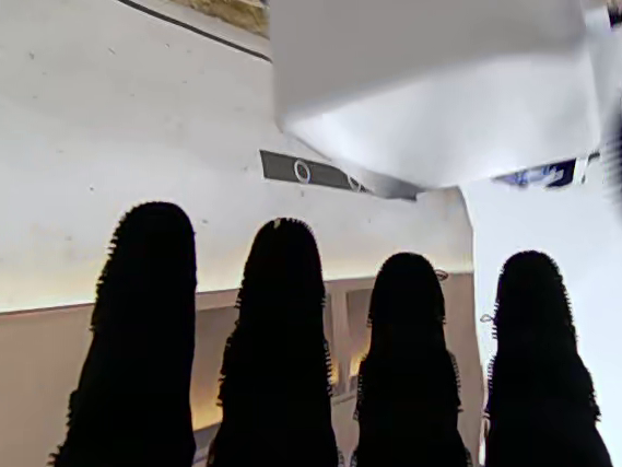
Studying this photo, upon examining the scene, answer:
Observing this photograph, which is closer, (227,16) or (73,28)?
(73,28)

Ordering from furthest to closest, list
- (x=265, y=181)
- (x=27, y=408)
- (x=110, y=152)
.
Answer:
(x=265, y=181), (x=110, y=152), (x=27, y=408)

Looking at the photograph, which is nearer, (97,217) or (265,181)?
(97,217)

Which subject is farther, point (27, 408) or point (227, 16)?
point (227, 16)

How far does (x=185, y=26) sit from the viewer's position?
2.302 feet

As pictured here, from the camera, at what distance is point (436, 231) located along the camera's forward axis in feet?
3.216

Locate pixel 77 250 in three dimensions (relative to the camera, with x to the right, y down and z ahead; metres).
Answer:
(-0.185, 0.012, 0.522)

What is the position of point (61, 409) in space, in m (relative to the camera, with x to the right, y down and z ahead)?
(-0.189, 0.135, 0.510)

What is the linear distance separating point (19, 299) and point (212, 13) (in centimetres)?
41.9

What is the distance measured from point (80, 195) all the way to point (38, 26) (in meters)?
0.163

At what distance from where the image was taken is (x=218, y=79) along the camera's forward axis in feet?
2.319

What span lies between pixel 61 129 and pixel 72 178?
45 mm

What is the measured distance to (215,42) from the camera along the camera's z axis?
0.729 metres

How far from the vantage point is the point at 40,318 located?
50.3 cm

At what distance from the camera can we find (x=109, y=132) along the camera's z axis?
0.577 meters

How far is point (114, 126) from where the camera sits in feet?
1.916

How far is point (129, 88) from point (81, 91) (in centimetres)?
5.3

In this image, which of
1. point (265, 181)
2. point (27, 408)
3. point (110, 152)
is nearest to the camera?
point (27, 408)

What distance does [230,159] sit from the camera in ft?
2.217

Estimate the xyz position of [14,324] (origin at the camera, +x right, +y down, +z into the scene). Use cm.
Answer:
(-21.4, 6.5, 48.7)

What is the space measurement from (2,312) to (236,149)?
29.2 cm

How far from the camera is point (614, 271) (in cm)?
126.5

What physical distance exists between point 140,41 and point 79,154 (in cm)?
16.5
